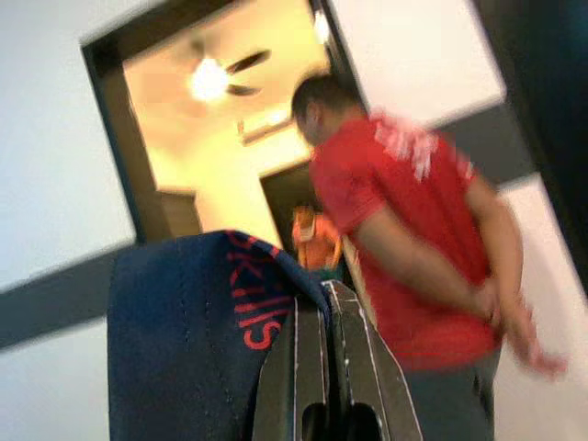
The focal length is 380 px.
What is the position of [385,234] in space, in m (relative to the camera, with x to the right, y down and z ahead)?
(0.172, 0.025, 0.723)

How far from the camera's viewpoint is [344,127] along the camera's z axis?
0.869 meters

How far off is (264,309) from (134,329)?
3.7 cm

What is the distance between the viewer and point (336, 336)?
8.3cm

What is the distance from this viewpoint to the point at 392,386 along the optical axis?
0.070m

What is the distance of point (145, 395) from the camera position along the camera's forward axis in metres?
0.099

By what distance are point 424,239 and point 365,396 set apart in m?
0.736

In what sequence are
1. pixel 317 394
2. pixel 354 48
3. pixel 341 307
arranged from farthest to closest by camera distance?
pixel 354 48
pixel 341 307
pixel 317 394

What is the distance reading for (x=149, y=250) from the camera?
0.364ft

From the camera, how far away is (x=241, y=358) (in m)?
0.089

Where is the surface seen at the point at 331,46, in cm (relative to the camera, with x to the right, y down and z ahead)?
(10.7, -52.9, 113.4)

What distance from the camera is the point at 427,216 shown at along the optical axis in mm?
775

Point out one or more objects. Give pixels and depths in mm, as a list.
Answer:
- navy garment (197, 331): 97 mm

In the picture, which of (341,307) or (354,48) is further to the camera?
(354,48)

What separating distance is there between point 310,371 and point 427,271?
68.8 cm

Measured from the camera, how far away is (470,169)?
90.2cm

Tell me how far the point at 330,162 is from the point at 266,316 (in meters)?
0.717

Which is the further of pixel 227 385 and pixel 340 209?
pixel 340 209
